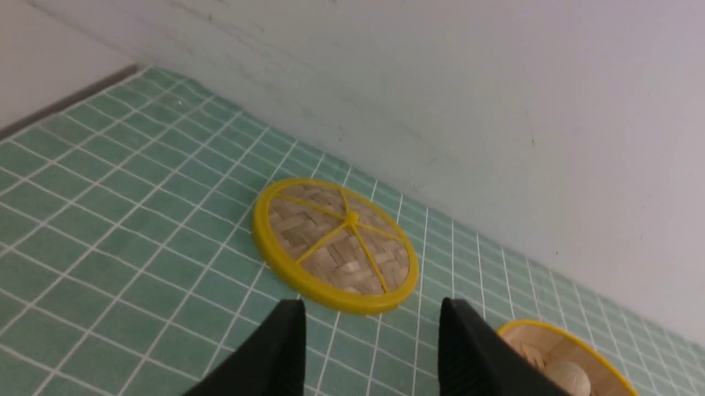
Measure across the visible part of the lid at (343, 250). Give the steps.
True span ~ 20.9 cm
Opposite edges: (253, 212), (417, 281)
Span in the image = sqrt((417 - 253)**2 + (281 - 212)**2) = 178 px
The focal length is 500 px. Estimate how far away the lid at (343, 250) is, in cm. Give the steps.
Distance = focal length * true span / span in the image = 500 * 20.9 / 178 = 58.7 cm
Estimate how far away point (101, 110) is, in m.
0.588
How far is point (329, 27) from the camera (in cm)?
70.5
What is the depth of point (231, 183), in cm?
59.4
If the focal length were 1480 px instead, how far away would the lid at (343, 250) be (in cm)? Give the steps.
Distance = focal length * true span / span in the image = 1480 * 20.9 / 178 = 173.8 cm
